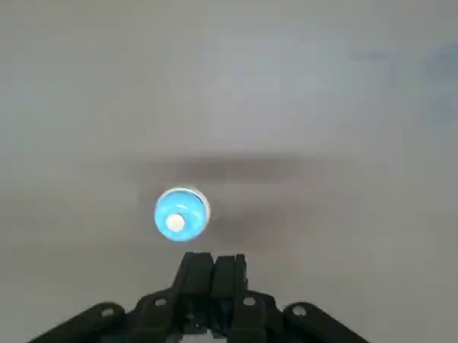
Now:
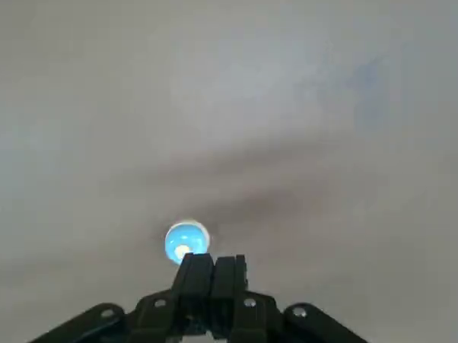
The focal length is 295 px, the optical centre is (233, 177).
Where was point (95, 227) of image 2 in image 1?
[74, 171]
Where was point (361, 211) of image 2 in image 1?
[399, 226]
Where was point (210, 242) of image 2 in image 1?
[209, 222]
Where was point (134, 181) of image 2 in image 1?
[135, 125]
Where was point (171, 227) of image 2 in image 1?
[167, 192]
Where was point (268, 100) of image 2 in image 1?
[324, 63]
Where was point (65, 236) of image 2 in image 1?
[34, 173]
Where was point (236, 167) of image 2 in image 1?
[265, 137]
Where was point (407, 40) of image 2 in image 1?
out of view
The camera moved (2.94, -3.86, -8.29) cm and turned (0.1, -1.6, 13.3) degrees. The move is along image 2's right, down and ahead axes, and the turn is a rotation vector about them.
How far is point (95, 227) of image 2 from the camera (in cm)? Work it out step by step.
Match in image 1: (74, 171)
Lens distortion: small
Without the rotation = (74, 171) rotated by (-0.1, 1.6, -13.3) degrees = (87, 207)
Parallax in y = 207 - 227 = -20 px
Pixels from centre = 207 - 177 = 30 px
Depth = (focal length * move down - pixels from centre * move ahead) / parallax = (295 * (-3.86) - 30 * (-8.29)) / (-20) = (-1138.7 - (-248.7)) / (-20) = -890 / (-20) = 44.5 cm
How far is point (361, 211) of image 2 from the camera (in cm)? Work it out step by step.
Match in image 1: (399, 226)
Lens distortion: small
Without the rotation = (399, 226) rotated by (-0.1, 1.6, -13.3) degrees = (417, 186)
Parallax in x = 417 - 361 = 56 px
Pixels from centre = 417 - 233 = 184 px
Depth = (focal length * move right - pixels from centre * move ahead) / parallax = (295 * 2.94 - 184 * (-8.29)) / 56 = (867.3 - (-1525.36)) / 56 = 2392.66 / 56 = 42.7 cm
